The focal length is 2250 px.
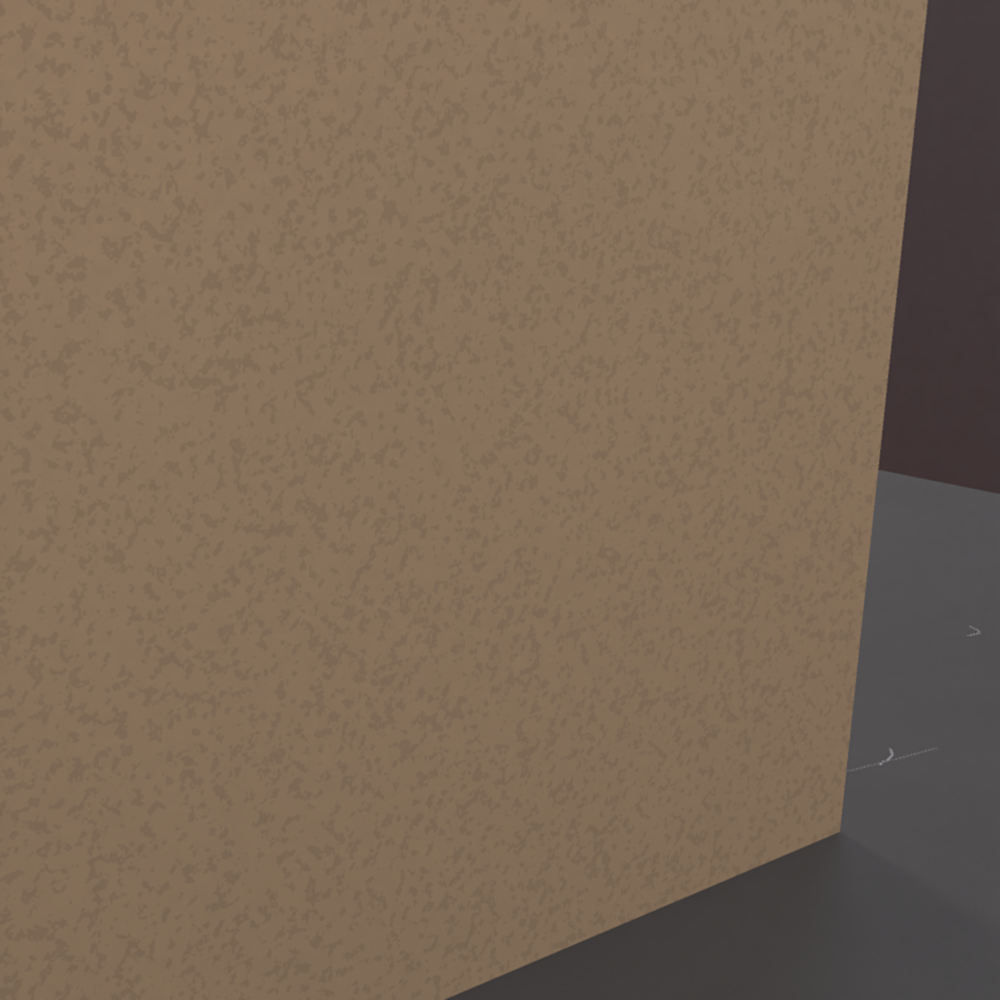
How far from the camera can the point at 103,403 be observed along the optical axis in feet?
0.836

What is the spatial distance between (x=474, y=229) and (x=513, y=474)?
3.6 centimetres

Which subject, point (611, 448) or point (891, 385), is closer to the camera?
point (611, 448)

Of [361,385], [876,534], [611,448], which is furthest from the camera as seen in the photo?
[876,534]

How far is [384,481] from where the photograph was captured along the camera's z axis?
0.287m

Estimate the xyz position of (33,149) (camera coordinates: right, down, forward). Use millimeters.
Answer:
(-50, -37, 240)

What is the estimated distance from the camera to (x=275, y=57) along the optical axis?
0.846 feet

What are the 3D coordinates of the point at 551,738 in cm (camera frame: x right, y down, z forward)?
(0.7, 3.4, 32.2)

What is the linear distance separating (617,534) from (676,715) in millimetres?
36

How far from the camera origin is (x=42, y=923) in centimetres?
26.9

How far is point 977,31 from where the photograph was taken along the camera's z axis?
95.92 inches

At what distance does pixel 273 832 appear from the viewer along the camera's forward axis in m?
0.290

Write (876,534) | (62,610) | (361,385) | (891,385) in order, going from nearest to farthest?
(62,610) < (361,385) < (876,534) < (891,385)

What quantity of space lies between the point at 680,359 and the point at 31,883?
11.7cm

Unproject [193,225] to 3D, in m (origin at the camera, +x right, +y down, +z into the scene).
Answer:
(-0.035, -0.031, 0.256)

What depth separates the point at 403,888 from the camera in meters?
0.310

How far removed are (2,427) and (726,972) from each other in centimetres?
14.6

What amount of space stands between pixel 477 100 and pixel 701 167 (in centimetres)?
4.4

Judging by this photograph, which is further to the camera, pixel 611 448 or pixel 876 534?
pixel 876 534

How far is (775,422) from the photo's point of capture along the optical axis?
1.106 ft

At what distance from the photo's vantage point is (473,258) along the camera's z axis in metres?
0.287

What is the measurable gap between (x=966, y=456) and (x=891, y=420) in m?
0.097
